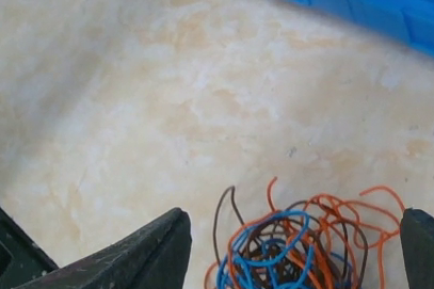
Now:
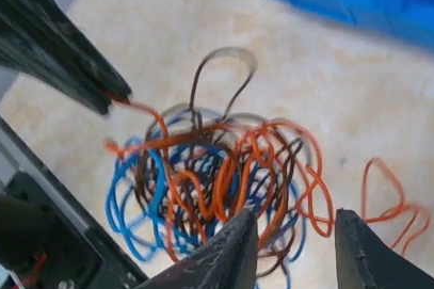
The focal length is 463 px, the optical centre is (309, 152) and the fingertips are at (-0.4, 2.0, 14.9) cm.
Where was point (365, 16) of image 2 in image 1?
out of view
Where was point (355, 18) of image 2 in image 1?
out of view
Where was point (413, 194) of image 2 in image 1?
[368, 187]
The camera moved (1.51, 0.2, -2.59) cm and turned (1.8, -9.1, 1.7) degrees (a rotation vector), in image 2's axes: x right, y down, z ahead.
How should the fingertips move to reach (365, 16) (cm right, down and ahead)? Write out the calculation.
Same point in image 1: out of view, so can't triangulate
Depth: about 33.8 cm
Right of the camera = (x - centre x) * depth / focal length = (365 - 309) * 33.8 / 463 = 4.1 cm
Down from the camera = (y - centre y) * depth / focal length = (16 - 152) * 33.8 / 463 = -9.9 cm
From the fingertips = (right, down, depth) - fingertips = (4.1, -9.9, 33.8) - (-0.4, 2.0, 14.9) = (4.5, -11.9, 18.9) cm
Between the fingers? no
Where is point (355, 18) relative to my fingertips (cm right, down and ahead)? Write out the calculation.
Same point in image 1: out of view, so can't triangulate
Depth: about 35.4 cm
Right of the camera = (x - centre x) * depth / focal length = (355 - 309) * 35.4 / 463 = 3.5 cm
Down from the camera = (y - centre y) * depth / focal length = (18 - 152) * 35.4 / 463 = -10.2 cm
From the fingertips = (right, down, depth) - fingertips = (3.5, -10.2, 35.4) - (-0.4, 2.0, 14.9) = (3.9, -12.2, 20.5) cm
Between the fingers? no
